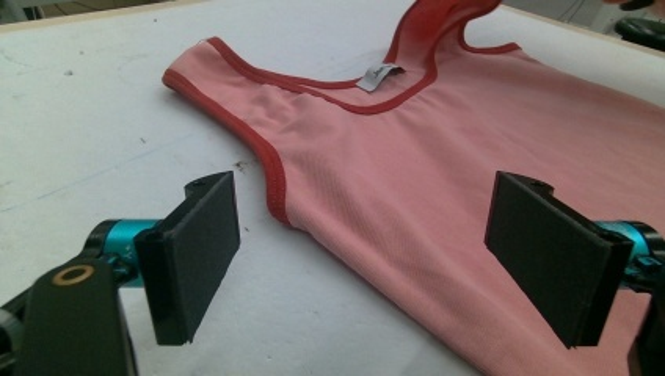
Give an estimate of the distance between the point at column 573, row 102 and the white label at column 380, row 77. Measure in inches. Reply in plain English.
Around 6.7in, point to point.
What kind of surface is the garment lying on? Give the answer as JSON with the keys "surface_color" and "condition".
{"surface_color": "white", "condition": "slightly marked"}
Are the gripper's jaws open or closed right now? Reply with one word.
Open
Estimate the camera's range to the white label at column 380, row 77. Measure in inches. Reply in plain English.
Around 10.6in.
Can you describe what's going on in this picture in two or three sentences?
A pink sleeveless top with red trim is spread out on a pale, slightly marked surface. Two black gripper jaws with teal parts behind them reach in from the left and right, with a gap between them. A small tag is visible at the garment's neckline.
